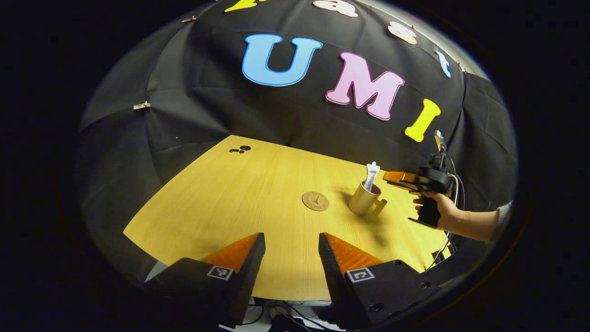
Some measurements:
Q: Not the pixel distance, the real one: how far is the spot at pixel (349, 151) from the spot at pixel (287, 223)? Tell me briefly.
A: The distance is about 57.4 cm.
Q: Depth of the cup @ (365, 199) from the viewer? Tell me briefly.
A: Close to 41.5 cm.
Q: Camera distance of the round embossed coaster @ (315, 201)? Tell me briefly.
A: The camera is 45.4 cm from the round embossed coaster @ (315, 201).
